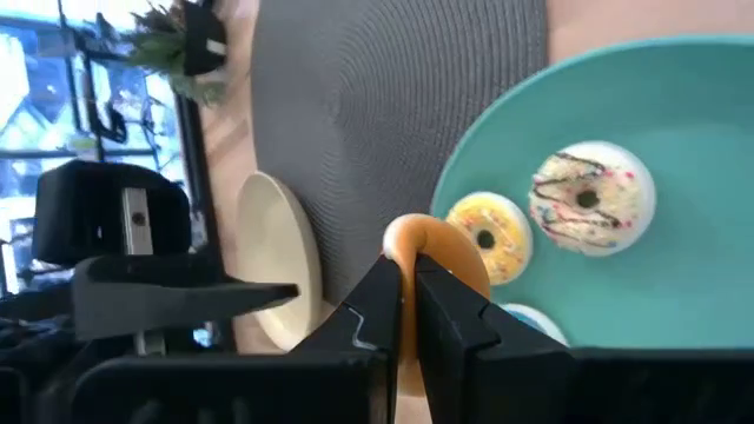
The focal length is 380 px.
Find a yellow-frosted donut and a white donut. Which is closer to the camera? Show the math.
Yellow-frosted donut: pixel (485, 216), depth ≈ 19.2 cm
White donut: pixel (593, 200), depth ≈ 15.4 cm
Depths: 15.4 < 19.2
Closer to the camera: white donut
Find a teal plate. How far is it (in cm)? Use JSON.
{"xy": [655, 94], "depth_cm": 13.9}
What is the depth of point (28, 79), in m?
3.36
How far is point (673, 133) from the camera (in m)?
0.14
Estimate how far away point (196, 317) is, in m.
0.13
